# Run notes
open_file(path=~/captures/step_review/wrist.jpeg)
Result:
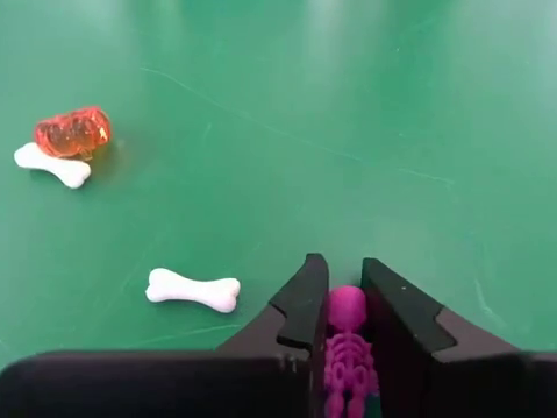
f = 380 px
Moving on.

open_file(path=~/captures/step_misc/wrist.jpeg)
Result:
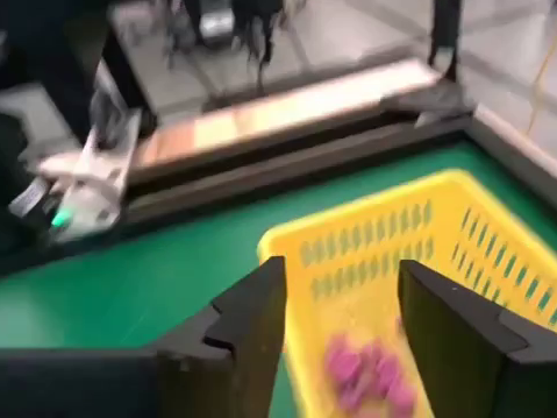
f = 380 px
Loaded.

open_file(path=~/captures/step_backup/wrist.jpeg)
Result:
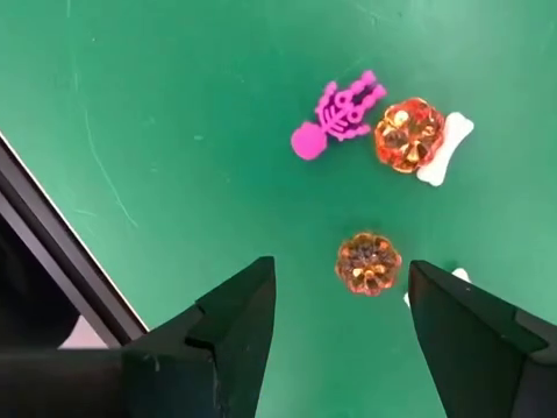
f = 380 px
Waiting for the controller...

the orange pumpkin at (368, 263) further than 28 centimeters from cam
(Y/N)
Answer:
N.
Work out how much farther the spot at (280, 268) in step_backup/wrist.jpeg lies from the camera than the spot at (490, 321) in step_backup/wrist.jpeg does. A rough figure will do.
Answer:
The distance from the camera to the spot at (280, 268) in step_backup/wrist.jpeg minus the distance to the spot at (490, 321) in step_backup/wrist.jpeg comes out to 7 centimeters.
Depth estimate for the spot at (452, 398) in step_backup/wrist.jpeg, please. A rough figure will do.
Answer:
The distance from the camera to the spot at (452, 398) in step_backup/wrist.jpeg is 8 centimeters.
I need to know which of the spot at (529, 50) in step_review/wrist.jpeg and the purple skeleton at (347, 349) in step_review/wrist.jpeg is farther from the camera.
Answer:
Measured from the camera, the farther of the spot at (529, 50) in step_review/wrist.jpeg and the purple skeleton at (347, 349) in step_review/wrist.jpeg is the spot at (529, 50) in step_review/wrist.jpeg.
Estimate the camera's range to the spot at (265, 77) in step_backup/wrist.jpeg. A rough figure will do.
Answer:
From the look of it, the spot at (265, 77) in step_backup/wrist.jpeg is 12 centimeters from the camera.
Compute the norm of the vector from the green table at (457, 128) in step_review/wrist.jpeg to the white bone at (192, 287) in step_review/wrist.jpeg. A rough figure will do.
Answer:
From the green table at (457, 128) in step_review/wrist.jpeg to the white bone at (192, 287) in step_review/wrist.jpeg it is 11 centimeters.
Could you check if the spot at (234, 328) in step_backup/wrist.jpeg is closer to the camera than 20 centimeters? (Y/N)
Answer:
Y.
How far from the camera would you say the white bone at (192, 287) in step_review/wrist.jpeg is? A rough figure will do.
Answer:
From the look of it, the white bone at (192, 287) in step_review/wrist.jpeg is 10 centimeters from the camera.
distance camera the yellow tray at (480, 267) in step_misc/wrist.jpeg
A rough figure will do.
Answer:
The camera sees the yellow tray at (480, 267) in step_misc/wrist.jpeg at a depth of 18 centimeters.
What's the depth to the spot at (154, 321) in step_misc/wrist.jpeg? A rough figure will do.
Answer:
The range from the camera to the spot at (154, 321) in step_misc/wrist.jpeg is 24 centimeters.
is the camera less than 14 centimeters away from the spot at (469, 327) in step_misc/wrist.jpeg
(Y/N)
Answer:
Y.
